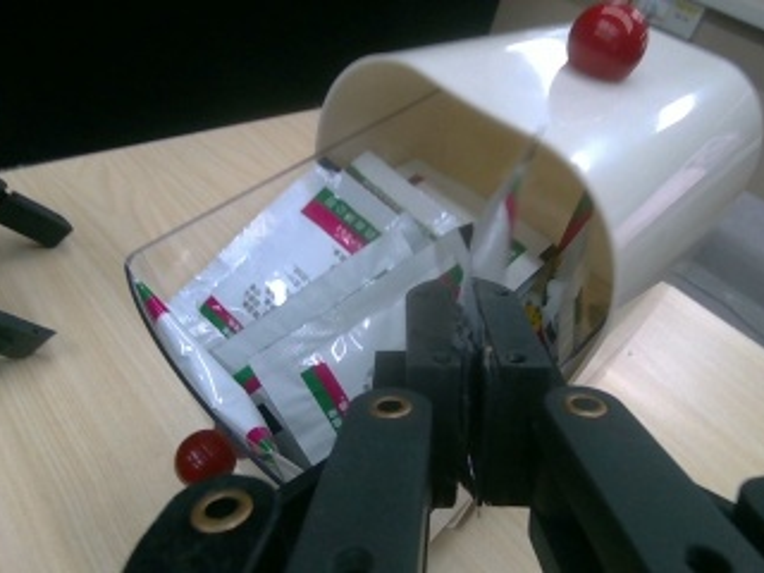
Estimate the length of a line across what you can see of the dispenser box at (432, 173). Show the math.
Physical span ≈ 12.2 cm
Edges: (344, 71), (588, 353)
Span in the image = √((588 − 344)² + (353 − 71)²) = 373 px
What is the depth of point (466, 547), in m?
0.264
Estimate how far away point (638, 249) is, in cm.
14.6
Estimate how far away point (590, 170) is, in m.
0.135
